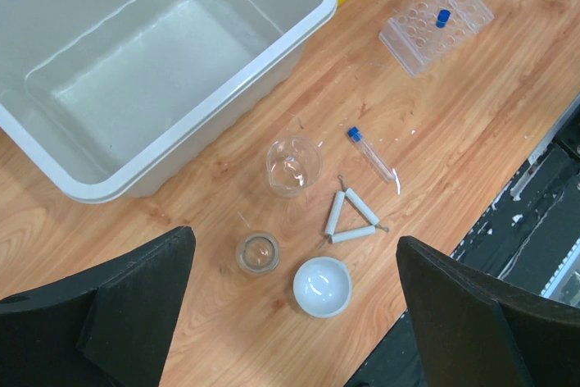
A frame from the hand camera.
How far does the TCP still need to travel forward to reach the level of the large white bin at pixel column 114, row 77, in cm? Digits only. 29.0
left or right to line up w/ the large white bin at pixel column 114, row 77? left
